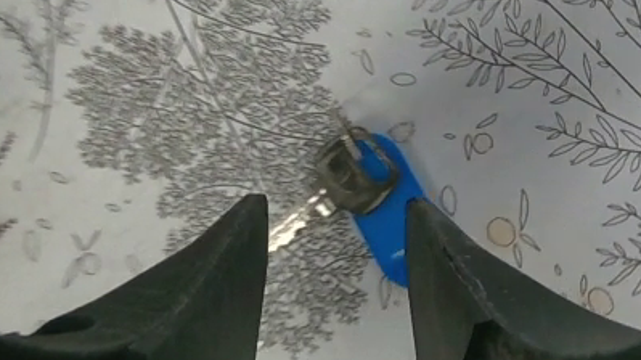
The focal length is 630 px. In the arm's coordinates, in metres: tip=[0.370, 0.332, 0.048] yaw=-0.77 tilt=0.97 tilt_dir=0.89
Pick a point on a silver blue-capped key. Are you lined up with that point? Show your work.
Silver blue-capped key: at (373, 196)
Where the gripper would land if it went straight down: (352, 209)
Offset right in the picture ~ 0.006 m
Offset up in the picture ~ 0.003 m
Picture right, in the arm's axes = (cos(yaw), sin(yaw)) = (cos(-0.77), sin(-0.77)) = (0.718, -0.696)
Picture up, in the arm's axes = (-sin(yaw), cos(yaw)) = (0.696, 0.718)
Move = offset right * picture right + offset up * picture up = 0.006 * (0.718, -0.696) + 0.003 * (0.696, 0.718) = (0.006, -0.002) m
Goal = tip + move = (0.370, 0.332) + (0.006, -0.002) = (0.376, 0.330) m
Length of the move = sqrt(0.006**2 + (-0.002)**2) = 0.006 m
Lined up (within 0.02 m)? 0.006 < 0.02, so yes
